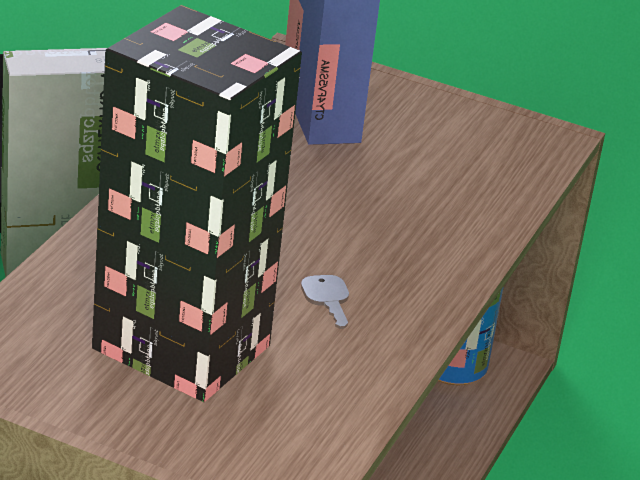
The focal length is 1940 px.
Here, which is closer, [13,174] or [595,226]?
[13,174]

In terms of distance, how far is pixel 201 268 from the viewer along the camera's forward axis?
40.65 inches

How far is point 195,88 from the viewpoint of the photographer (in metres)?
0.979

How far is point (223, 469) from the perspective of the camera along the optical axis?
1033 millimetres

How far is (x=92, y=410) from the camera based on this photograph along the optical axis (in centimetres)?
106.3

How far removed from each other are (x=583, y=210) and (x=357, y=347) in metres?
0.325

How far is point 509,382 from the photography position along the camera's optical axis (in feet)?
4.750

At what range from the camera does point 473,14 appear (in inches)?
77.49

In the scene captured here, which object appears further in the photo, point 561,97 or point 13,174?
point 561,97

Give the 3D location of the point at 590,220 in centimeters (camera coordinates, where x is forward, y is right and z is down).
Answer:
(166.5, 23.2, -1.7)

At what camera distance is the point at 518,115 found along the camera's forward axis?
4.539 ft

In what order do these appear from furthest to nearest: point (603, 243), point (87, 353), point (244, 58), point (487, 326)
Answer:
point (603, 243), point (487, 326), point (87, 353), point (244, 58)

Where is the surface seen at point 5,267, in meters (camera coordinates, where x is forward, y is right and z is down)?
(1.505, -0.243, 0.021)

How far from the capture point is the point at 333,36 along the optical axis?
1.276m

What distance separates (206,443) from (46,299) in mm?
156

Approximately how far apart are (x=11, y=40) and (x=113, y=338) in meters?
0.790

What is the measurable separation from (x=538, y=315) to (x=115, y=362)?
0.457 meters
